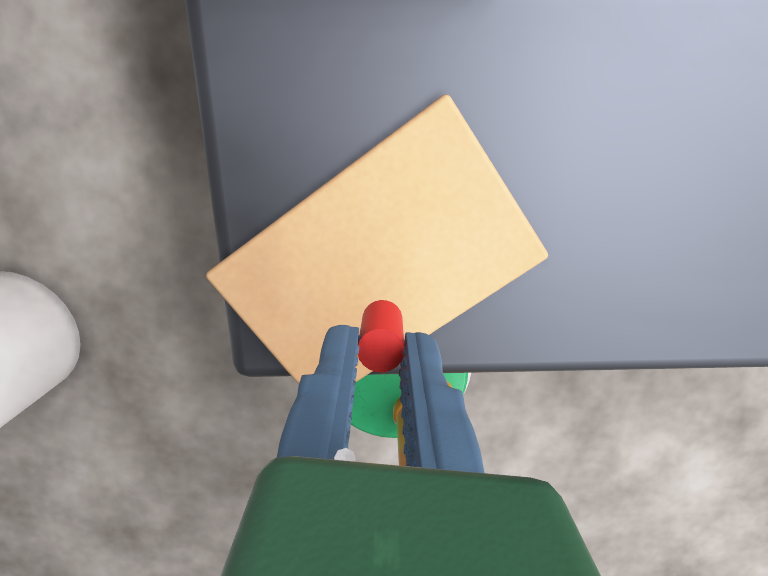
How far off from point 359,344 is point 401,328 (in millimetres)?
18

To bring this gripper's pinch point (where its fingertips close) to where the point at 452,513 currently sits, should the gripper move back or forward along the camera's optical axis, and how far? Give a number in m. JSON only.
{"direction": "back", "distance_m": 0.125}

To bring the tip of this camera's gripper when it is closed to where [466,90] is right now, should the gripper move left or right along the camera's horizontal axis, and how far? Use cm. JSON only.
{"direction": "right", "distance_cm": 5.8}

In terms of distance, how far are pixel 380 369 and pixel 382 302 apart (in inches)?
1.22

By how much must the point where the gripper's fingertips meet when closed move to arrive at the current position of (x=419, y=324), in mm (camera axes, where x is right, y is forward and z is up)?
(29, 195, -6)

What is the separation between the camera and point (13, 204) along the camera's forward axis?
3.897 feet

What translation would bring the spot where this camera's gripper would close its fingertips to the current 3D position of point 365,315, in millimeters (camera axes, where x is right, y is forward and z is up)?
(-6, 9, 12)

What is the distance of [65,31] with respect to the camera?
106.9 cm

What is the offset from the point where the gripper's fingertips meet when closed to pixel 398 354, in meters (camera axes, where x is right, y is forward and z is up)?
(0.006, -0.009, 0.000)

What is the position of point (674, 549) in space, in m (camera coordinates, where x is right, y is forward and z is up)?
(0.953, 1.535, -0.858)

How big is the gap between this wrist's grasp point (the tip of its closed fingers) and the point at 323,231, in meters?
0.19

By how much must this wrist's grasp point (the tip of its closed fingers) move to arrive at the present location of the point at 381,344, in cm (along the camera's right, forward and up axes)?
(0.1, -1.0, 0.3)

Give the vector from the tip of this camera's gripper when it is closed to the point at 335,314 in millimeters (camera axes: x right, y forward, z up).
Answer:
(-36, 192, 2)

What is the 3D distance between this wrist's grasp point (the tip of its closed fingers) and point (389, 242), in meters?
0.18

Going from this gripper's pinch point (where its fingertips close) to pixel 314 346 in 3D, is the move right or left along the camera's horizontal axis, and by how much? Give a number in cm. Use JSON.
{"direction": "left", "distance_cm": 5.3}

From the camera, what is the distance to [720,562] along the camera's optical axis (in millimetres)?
1552

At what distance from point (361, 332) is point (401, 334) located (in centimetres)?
1.4

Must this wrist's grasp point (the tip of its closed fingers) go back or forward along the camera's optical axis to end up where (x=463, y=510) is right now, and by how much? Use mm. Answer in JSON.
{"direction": "back", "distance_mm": 124}

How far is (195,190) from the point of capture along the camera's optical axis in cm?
117.8

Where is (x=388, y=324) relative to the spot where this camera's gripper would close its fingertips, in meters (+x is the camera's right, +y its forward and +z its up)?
(0.003, -0.007, 0.010)
